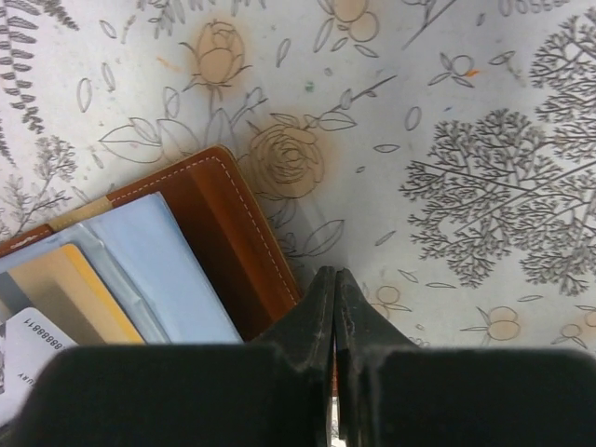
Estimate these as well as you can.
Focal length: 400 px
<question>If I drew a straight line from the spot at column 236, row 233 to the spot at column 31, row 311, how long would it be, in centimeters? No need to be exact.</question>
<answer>9cm</answer>
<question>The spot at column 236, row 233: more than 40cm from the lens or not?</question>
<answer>No</answer>
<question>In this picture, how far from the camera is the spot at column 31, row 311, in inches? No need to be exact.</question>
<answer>7in</answer>
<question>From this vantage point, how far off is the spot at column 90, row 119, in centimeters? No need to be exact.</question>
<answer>16cm</answer>
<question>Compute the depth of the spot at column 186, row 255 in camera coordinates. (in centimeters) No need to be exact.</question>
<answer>15cm</answer>
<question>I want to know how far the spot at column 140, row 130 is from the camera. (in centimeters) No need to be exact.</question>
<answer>15cm</answer>
